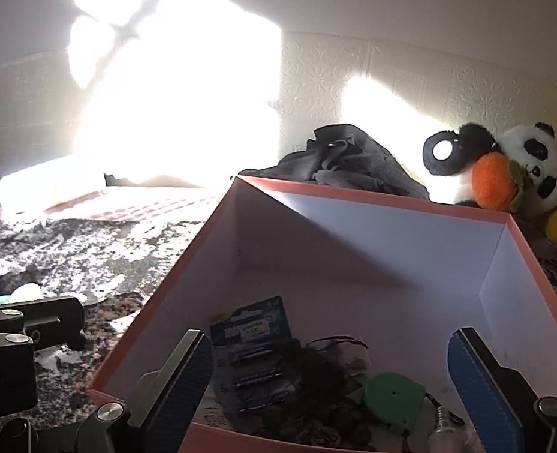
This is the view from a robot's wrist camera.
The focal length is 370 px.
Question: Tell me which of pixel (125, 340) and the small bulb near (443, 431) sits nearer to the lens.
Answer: Pixel (125, 340).

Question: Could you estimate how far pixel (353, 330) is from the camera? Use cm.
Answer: ~38.8 centimeters.

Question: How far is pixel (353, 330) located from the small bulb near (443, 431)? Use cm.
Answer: ~15.7 centimeters.

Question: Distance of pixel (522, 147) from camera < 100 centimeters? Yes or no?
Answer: Yes.

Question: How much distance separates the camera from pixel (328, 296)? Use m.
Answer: ~0.437 meters.

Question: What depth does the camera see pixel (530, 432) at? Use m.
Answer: ~0.055 meters.

